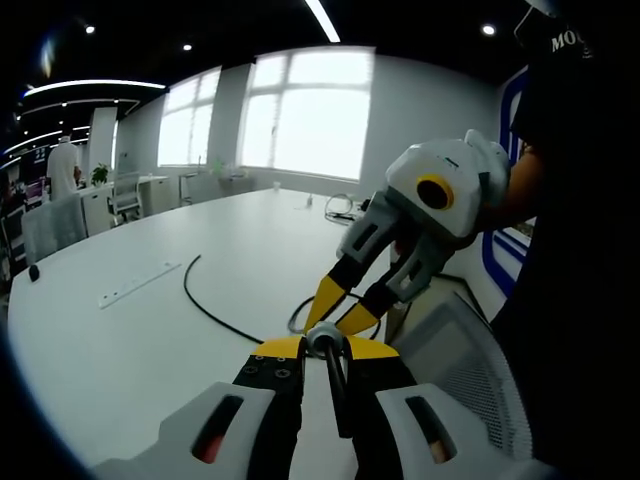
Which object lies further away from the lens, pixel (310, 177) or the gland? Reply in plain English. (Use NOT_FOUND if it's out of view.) I'd go with pixel (310, 177).
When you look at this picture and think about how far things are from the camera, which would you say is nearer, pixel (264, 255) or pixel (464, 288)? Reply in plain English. Pixel (264, 255) is nearer the lens.
